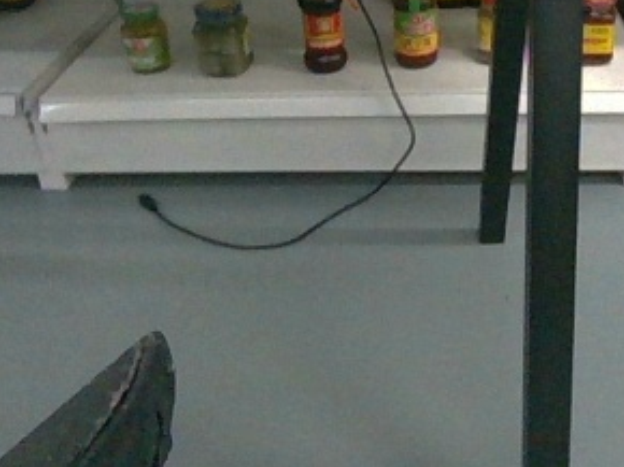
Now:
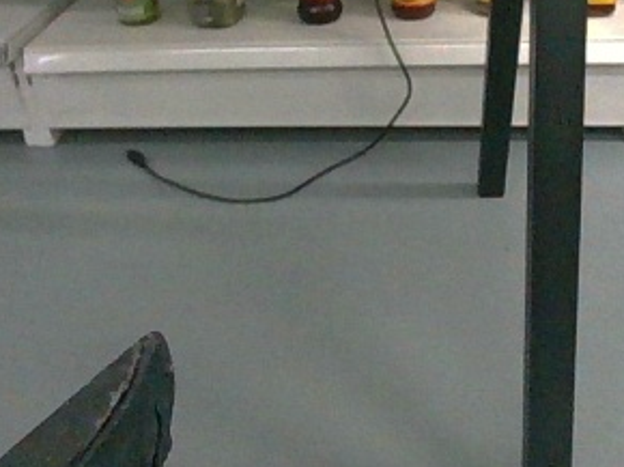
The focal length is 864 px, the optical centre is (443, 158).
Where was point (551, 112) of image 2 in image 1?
[546, 200]
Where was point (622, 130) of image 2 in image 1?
[620, 174]
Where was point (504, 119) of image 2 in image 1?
[505, 164]
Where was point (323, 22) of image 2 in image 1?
[329, 71]
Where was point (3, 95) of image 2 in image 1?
[19, 142]
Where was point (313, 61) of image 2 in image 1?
[319, 110]
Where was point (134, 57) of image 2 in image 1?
[146, 106]
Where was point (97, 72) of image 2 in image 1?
[110, 120]
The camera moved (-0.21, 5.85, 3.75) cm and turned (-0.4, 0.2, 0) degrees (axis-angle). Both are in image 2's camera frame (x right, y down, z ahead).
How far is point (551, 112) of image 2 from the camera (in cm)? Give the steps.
Match in image 1: (546, 200)
Lens distortion: small
With the camera's turn undone = (546, 200) rotated by (0.4, -0.2, 0) degrees = (543, 194)
Parallax in y = 194 − 112 = 82 px
Pixels from centre = 194 − 158 = 36 px
Depth = (focal length × move down − pixels from centre × move ahead) ÷ parallax = (864 × 5.85 − 36 × 3.75) ÷ 82 = (5054.4 − 135) ÷ 82 = 4919.4 ÷ 82 = 60.0 cm
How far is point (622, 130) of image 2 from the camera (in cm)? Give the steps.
Match in image 1: (620, 174)
Lens distortion: small
With the camera's turn undone = (620, 174) rotated by (0.4, -0.2, 0) degrees = (617, 168)
Parallax in y = 168 − 130 = 38 px
Pixels from centre = 168 − 158 = 10 px
Depth = (focal length × move down − pixels from centre × move ahead) ÷ parallax = (864 × 5.85 − 10 × 3.75) ÷ 38 = (5054.4 − 37.5) ÷ 38 = 5016.9 ÷ 38 = 132.0 cm
